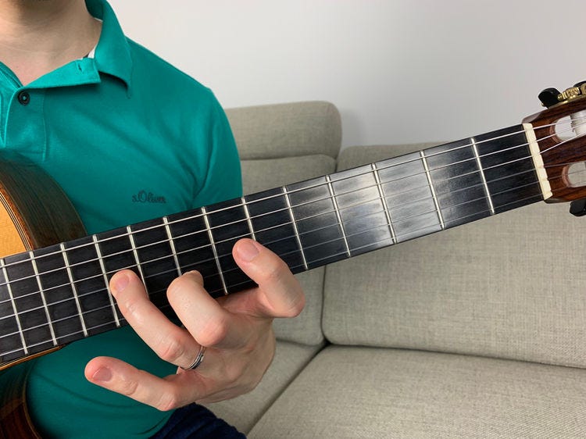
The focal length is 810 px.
Operator: Can you estimate how far the dark trousers at 196,425 is from the spot at pixel 450,37?
Robot: About 71.6 centimetres, straight-line.
Operator: When you look at this picture and think about how far things are from the camera, which would you say is nearer, the sofa backrest at 287,162 or the dark trousers?
Robot: The dark trousers, it seems.
Operator: How far into the scene is the sofa cushion at 309,278, counting from the camera?
Robot: About 127.7 centimetres from the camera.
Operator: Find the depth of the spot at pixel 173,89.
Robot: It's roughly 95.1 centimetres from the lens.
Operator: Which has the lower depth value, the spot at pixel 47,31 or the spot at pixel 450,37?
Robot: It's the spot at pixel 47,31.
